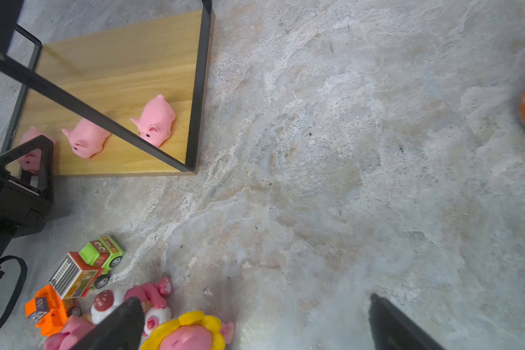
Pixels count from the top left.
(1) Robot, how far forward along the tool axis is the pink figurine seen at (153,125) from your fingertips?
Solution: 16.5 cm
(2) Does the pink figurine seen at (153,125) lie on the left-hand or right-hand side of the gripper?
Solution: left
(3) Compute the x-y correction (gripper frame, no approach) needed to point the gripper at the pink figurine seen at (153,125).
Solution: 9.7 cm to the left, 2.5 cm up
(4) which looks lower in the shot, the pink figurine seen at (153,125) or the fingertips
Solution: the fingertips
